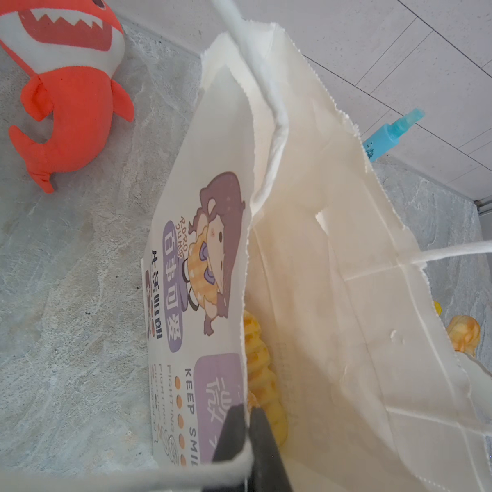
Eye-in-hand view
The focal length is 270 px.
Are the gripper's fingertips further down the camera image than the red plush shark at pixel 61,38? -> Yes.
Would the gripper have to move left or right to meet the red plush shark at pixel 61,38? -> Left.
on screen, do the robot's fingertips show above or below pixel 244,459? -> Above.
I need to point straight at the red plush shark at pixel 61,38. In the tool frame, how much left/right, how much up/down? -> 18 cm to the left and 15 cm up.
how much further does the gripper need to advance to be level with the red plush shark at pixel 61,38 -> About 28 cm.
